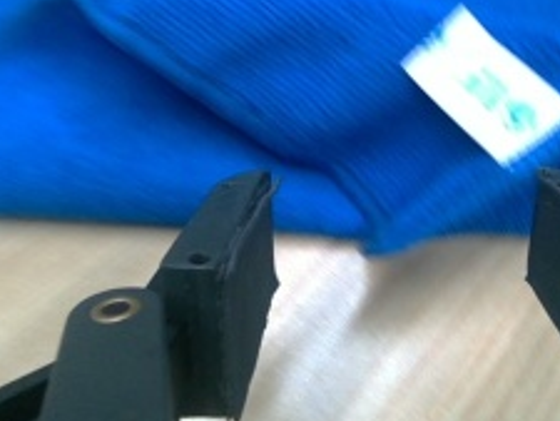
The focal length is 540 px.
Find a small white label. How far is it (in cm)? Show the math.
Position in the image: (489, 83)
Edges: (433, 32), (544, 143)
Apparent span = √((544 - 433)² + (143 - 32)²) = 157 px
True span ≈ 4.8 cm
Distance from the camera = focal length × true span / apparent span = 540 × 4.8 / 157 = 16.5 cm
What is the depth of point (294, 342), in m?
0.134
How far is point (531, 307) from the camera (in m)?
0.146
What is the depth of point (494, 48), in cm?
16.7
